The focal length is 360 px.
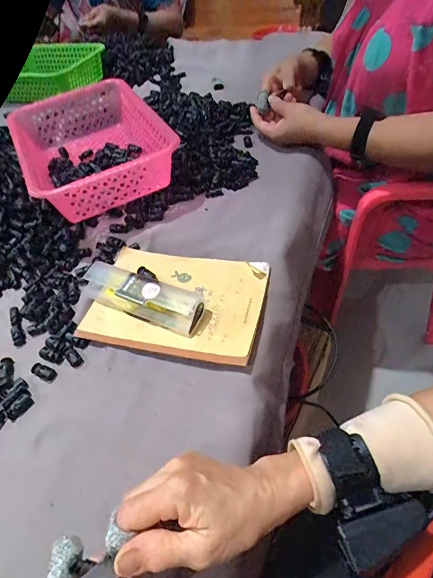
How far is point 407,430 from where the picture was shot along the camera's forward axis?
28.4cm

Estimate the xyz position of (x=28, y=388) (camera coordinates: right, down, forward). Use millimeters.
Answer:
(-208, 110, 395)

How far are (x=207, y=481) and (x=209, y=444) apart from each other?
0.075 m

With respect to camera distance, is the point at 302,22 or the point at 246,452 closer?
the point at 246,452

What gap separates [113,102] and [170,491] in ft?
2.146

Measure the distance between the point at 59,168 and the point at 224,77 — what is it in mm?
463

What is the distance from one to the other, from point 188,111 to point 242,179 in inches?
7.28

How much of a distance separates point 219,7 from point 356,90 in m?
1.179

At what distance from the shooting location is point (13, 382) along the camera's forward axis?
1.306 feet

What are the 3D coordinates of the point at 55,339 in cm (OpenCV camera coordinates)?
(-19.2, 6.1, 42.7)

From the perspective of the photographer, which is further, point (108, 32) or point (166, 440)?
point (108, 32)

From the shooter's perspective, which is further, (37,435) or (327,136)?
(327,136)

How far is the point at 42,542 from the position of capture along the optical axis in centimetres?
30.3

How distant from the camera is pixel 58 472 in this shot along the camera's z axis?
338 mm

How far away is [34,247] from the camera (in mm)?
518

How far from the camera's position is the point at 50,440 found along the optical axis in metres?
0.359

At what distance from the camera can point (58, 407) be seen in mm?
379

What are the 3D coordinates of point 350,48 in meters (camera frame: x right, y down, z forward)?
(0.229, -0.411, 0.607)

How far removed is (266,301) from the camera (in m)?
0.421

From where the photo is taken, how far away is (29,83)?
85.2 cm

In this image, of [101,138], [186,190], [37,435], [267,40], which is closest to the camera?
[37,435]

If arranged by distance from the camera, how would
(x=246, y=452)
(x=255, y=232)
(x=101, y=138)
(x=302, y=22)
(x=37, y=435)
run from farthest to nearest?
(x=302, y=22), (x=101, y=138), (x=255, y=232), (x=37, y=435), (x=246, y=452)

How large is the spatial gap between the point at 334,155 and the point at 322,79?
0.189 metres
